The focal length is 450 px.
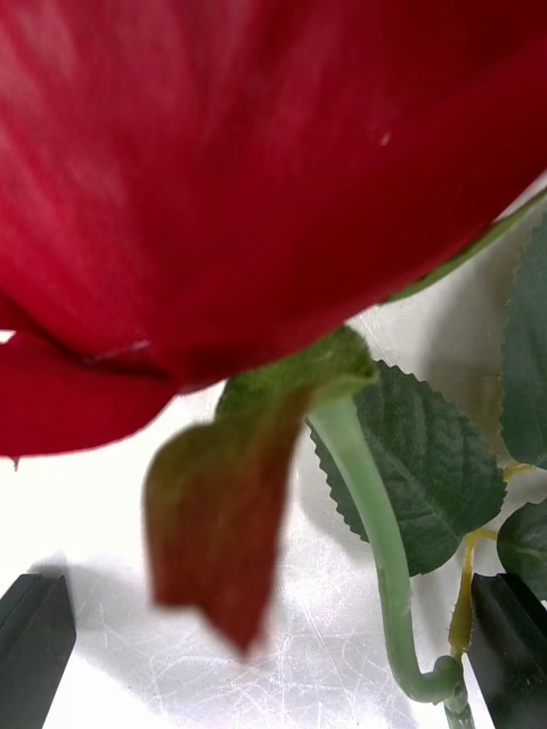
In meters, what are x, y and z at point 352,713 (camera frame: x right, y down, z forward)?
(0.022, 0.094, 0.119)

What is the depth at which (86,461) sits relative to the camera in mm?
95

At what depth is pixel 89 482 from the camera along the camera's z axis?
0.10 meters

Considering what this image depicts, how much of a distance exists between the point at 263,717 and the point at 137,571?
5.6 cm

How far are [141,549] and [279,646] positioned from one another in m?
0.04

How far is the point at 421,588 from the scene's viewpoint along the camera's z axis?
4.37 inches

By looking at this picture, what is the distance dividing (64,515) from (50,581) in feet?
0.05

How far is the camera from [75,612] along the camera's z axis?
10.4 centimetres

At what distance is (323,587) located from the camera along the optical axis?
10.8 centimetres

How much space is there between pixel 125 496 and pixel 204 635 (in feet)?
0.14

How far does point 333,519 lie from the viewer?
0.341 ft

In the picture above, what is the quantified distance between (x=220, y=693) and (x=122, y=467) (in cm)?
6.8

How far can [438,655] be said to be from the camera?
0.12 m

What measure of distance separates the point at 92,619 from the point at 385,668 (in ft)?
0.25

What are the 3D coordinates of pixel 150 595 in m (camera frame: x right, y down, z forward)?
(-0.028, 0.054, 0.103)

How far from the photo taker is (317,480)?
0.10 metres

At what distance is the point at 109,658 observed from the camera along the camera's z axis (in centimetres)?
10.8

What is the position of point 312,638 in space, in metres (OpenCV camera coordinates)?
(0.011, 0.069, 0.112)
